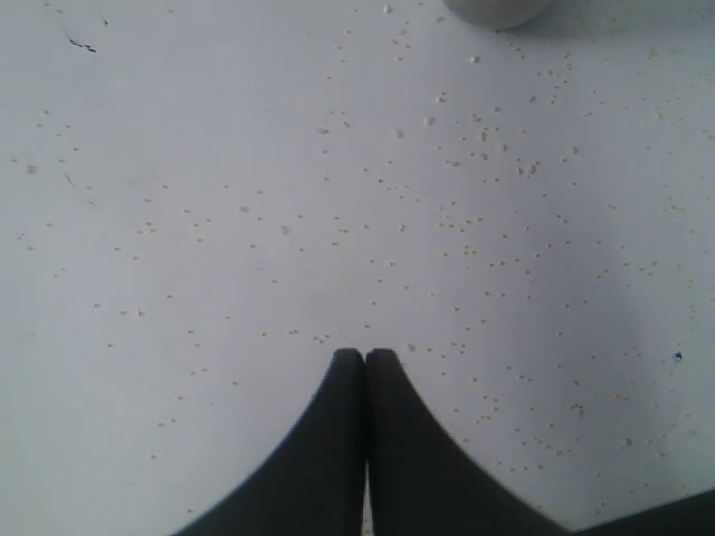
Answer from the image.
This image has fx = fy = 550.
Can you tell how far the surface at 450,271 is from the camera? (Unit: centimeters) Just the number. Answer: 30
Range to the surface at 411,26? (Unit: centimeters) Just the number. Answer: 31
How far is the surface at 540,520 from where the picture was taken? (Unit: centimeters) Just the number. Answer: 6
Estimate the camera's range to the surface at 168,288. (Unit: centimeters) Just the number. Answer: 28
